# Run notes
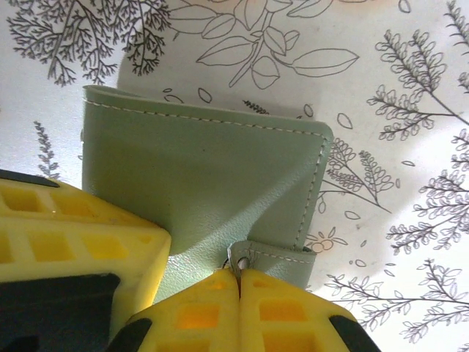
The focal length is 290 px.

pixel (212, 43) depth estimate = 0.088 m
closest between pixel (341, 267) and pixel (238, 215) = pixel (238, 215)
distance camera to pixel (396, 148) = 0.100 m
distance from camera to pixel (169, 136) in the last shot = 0.082 m
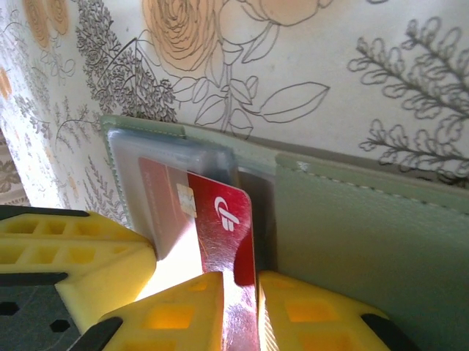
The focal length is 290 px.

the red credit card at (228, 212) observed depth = 0.080 m
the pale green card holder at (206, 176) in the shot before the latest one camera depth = 0.086 m
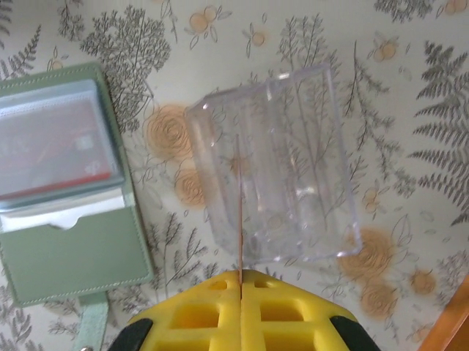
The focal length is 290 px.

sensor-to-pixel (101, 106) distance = 0.191 m
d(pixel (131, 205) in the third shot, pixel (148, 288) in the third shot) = 0.068 m
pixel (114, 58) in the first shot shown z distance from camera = 0.089 m
